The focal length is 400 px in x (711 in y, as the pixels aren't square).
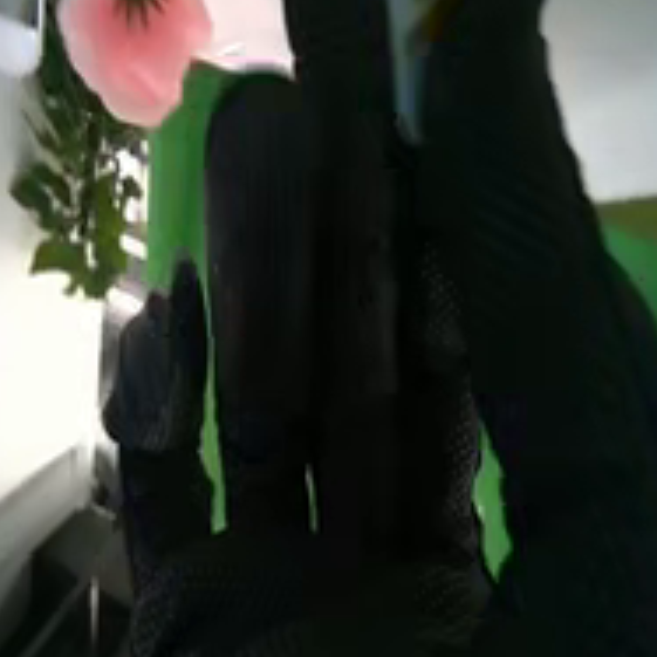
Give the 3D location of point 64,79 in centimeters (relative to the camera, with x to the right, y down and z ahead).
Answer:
(-156.3, -83.3, 225.7)

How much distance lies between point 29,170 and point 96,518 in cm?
155.8

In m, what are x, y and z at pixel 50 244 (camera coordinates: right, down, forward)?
(-1.748, -0.299, 2.387)

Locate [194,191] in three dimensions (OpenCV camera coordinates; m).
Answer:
(-0.408, -0.235, 1.189)

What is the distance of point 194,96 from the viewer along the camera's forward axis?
3.802ft

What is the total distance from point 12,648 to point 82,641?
54.6 centimetres

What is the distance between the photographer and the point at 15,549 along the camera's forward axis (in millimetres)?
2483

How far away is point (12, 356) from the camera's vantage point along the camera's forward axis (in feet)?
7.663

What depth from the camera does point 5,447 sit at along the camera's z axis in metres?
2.364

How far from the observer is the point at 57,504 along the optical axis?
9.210 ft

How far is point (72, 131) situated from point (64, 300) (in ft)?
2.302

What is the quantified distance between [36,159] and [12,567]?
4.935ft

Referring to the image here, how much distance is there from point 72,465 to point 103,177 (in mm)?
1317

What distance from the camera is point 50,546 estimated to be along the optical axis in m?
2.668

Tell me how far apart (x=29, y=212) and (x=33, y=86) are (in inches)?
16.69

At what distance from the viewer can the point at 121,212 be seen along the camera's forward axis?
101.01 inches

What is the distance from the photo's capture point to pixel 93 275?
2.524 metres

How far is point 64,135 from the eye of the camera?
2.310m
